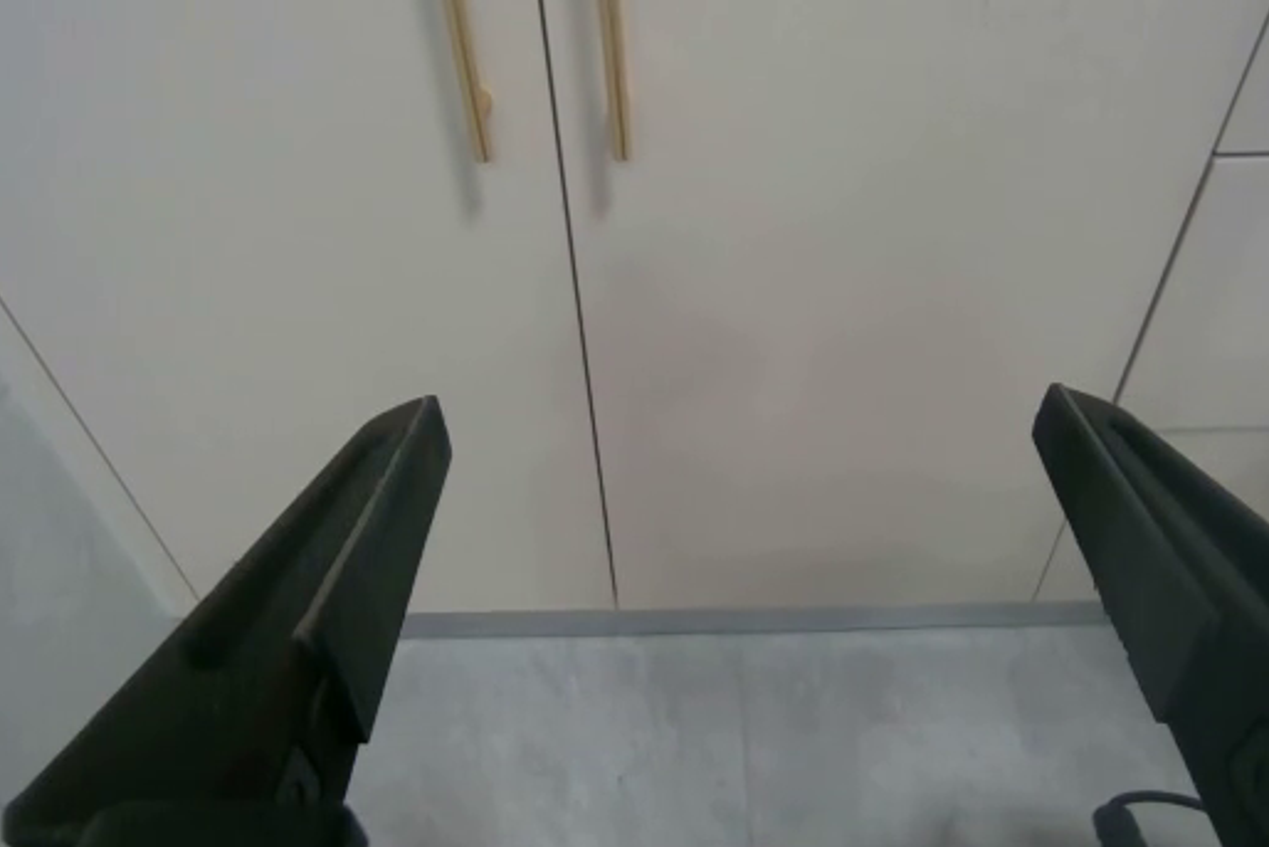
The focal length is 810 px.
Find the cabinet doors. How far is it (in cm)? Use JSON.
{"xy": [890, 272], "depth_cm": 53.8}
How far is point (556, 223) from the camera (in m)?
0.509
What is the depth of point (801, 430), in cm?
62.4
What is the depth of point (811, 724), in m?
0.787
